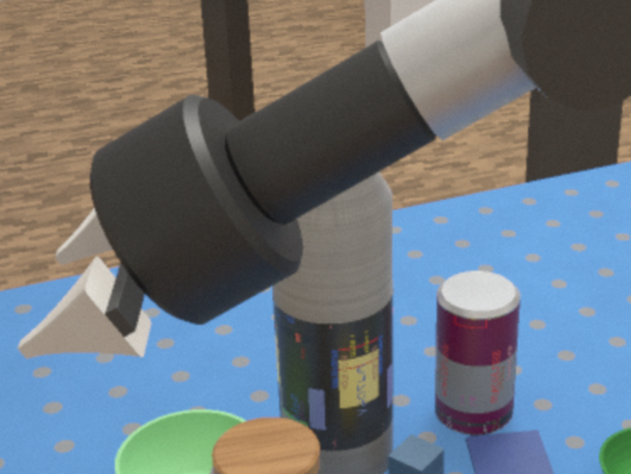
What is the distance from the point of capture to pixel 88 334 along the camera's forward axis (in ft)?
1.568

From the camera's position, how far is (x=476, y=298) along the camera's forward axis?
37.07 inches

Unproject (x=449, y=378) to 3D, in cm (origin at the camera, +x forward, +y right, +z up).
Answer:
(96.6, 10.6, -11.2)

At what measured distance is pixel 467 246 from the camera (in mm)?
1248

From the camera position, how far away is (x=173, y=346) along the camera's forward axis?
1.116 meters

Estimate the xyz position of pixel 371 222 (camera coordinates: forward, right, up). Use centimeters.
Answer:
(83.2, 3.8, 1.0)

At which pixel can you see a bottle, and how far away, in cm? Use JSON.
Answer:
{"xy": [342, 334], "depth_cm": 86.6}

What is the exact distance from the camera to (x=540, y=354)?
1.080 metres

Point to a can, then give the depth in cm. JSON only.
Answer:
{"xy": [476, 352], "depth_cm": 94.2}

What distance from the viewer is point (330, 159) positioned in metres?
0.481

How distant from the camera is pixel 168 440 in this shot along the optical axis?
37.85 inches

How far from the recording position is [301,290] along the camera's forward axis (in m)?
0.854
